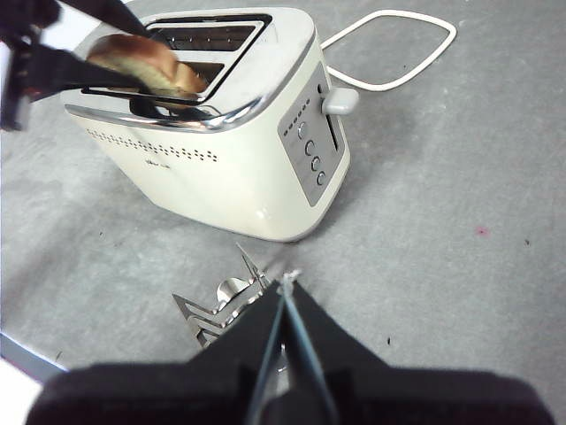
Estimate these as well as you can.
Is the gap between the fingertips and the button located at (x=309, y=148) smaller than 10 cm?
no
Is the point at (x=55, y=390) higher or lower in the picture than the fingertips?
lower
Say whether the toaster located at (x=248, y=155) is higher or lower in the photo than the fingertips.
higher
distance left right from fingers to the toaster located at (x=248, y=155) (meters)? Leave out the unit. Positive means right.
-0.031
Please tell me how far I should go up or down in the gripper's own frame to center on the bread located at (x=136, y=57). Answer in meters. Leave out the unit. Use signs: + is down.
-0.071
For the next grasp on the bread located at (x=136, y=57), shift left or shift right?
left
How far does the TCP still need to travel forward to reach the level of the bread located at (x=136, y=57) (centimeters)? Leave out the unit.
21.2
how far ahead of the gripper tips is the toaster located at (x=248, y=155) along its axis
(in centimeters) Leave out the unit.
18.8
